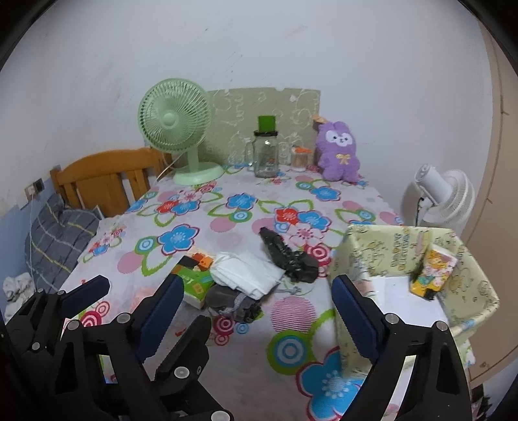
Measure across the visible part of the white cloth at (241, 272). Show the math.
Physical size ≈ 7.6 cm
Opposite edges: (214, 259), (274, 287)
Size in pixels = √((274 − 214)² + (287 − 259)²) = 66 px
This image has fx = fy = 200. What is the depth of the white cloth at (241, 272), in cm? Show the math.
Depth = focal length × physical size ÷ size in pixels = 200 × 7.6 ÷ 66 = 23.0 cm
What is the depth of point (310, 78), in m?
0.526
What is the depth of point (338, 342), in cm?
18.9
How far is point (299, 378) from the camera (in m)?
0.158
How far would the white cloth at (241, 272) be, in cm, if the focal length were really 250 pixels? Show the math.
Depth = focal length × physical size ÷ size in pixels = 250 × 7.6 ÷ 66 = 28.8 cm
